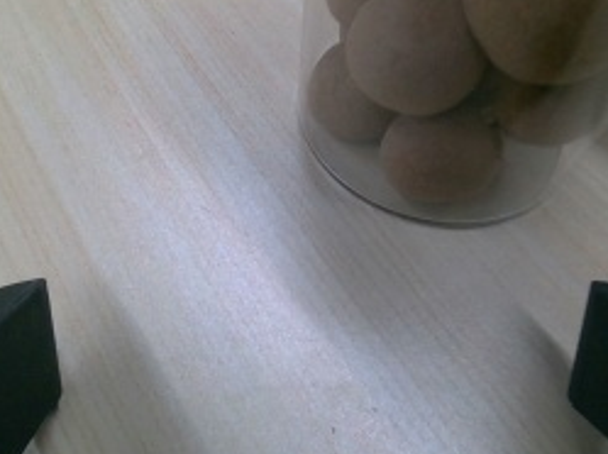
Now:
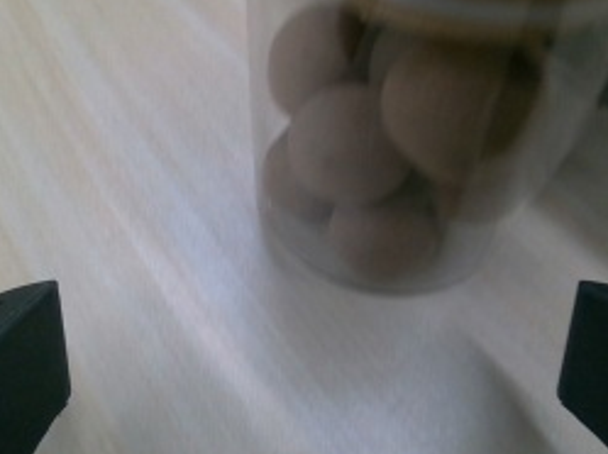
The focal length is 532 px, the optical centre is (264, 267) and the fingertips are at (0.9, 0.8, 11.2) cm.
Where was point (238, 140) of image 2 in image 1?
[280, 64]
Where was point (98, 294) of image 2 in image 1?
[127, 210]
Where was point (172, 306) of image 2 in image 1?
[204, 223]
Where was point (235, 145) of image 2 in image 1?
[277, 68]
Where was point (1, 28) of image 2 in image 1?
out of view
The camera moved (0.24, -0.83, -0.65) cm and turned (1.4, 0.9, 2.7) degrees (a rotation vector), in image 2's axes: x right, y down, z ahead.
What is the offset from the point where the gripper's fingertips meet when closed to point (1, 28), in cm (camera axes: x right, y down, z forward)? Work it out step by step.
Match in image 1: out of view, so can't triangulate
Depth by eye ≈ 16.1 cm
Right of the camera = (x - centre x) * depth / focal length = (1 - 264) * 16.1 / 532 = -8.0 cm
Down from the camera = (y - centre y) * depth / focal length = (28 - 267) * 16.1 / 532 = -7.2 cm
Offset = (right, down, depth) - fingertips = (-8.0, -7.2, 16.1) - (0.9, 0.8, 11.2) = (-8.9, -8.0, 4.9) cm
Would the fingertips close on that exact spot? no
